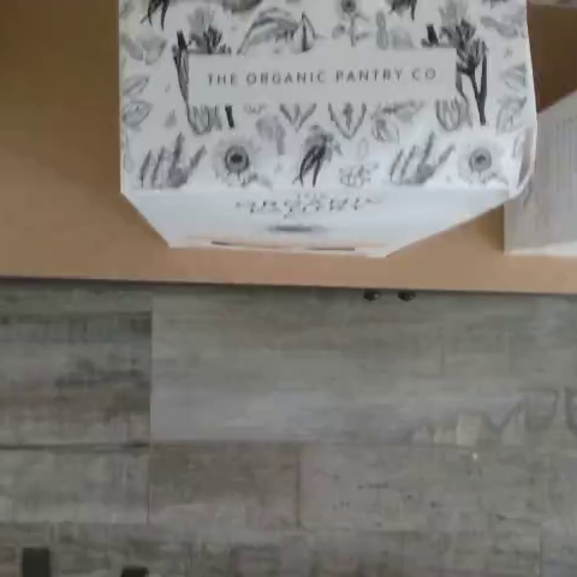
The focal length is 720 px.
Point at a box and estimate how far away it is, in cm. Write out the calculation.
Pixel: (349, 126)
Edge pixels: (122, 128), (535, 128)
Span in the image = 535 - 122 = 413 px
Real span: about 12.1 cm
Depth = focal length * real span / span in the image = 720 * 12.1 / 413 = 21.1 cm
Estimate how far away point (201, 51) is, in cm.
21.5
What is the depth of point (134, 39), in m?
0.217
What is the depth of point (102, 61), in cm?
40.4
